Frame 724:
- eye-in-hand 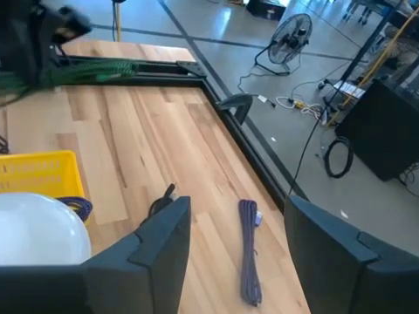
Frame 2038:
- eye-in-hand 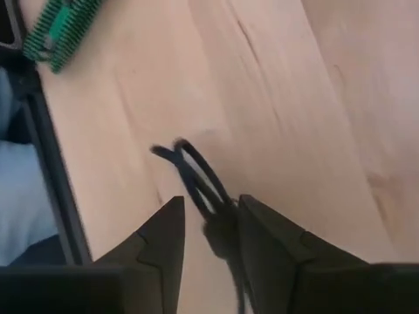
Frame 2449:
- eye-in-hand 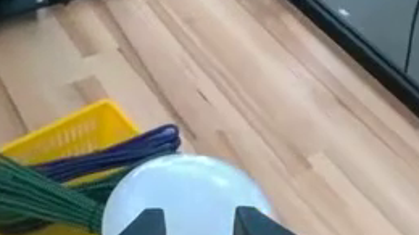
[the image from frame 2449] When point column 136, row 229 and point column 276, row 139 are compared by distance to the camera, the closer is point column 136, row 229.
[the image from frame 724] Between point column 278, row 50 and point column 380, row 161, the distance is 1.57 meters.
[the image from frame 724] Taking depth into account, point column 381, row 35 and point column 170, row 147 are 3.40 meters apart.
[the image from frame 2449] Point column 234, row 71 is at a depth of 0.61 meters.
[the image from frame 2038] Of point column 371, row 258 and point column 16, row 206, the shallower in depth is point column 371, row 258.
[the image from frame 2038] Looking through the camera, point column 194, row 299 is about 0.14 meters away.
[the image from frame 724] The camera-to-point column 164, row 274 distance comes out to 0.07 meters.
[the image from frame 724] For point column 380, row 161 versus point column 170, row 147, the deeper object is point column 380, row 161.
